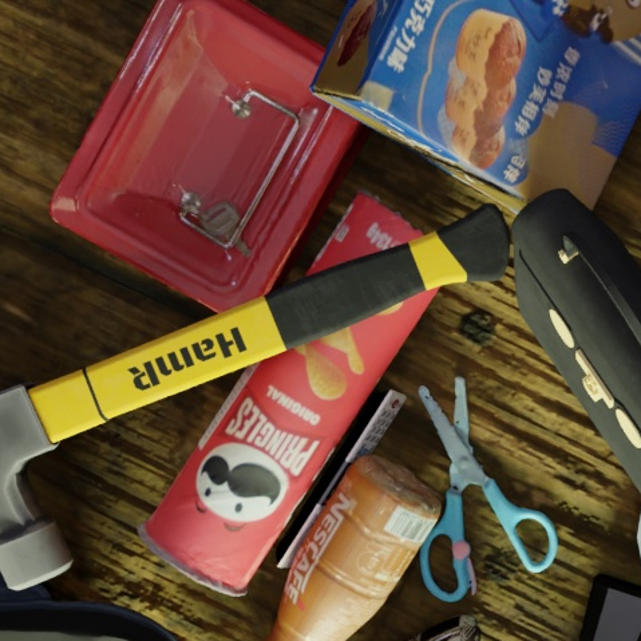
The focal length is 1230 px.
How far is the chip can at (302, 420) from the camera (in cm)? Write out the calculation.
Opposite edges: (410, 226), (182, 574)
Physical size across the view ≈ 23.8 cm
Size in the image = √((410 - 182)² + (574 - 226)²) = 416 px
Depth = focal length · physical size / size in the image = 1230 · 23.8 / 416 = 70.4 cm
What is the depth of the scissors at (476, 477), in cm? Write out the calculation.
Opposite edges: (462, 377), (529, 572)
Physical size across the view ≈ 12.3 cm
Size in the image = √((529 - 462)² + (572 - 377)²) = 206 px
Depth = focal length · physical size / size in the image = 1230 · 12.3 / 206 = 73.4 cm
